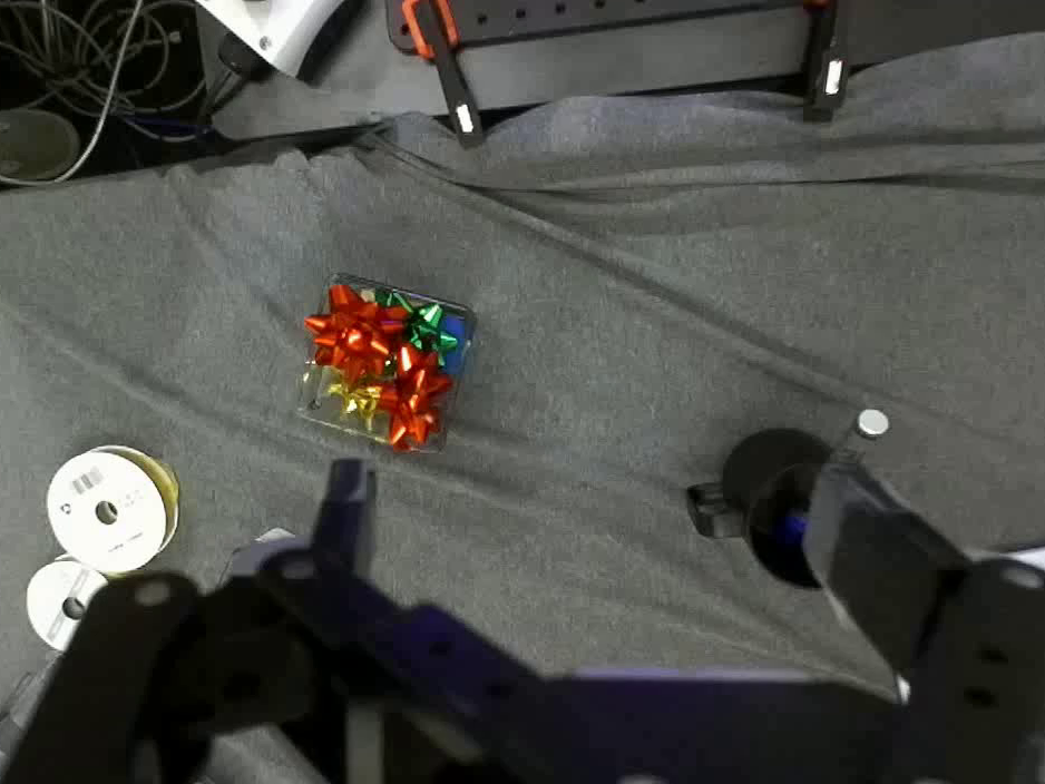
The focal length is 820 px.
Question: In the real world, how wide is the ribbon spool at 113,497?
(A) 0.067 m
(B) 0.113 m
Answer: B

Question: Looking at this photo, what's the depth of the ribbon spool at 113,497?
(A) 1.340 m
(B) 0.677 m
(C) 5.239 m
(D) 2.649 m
Answer: B

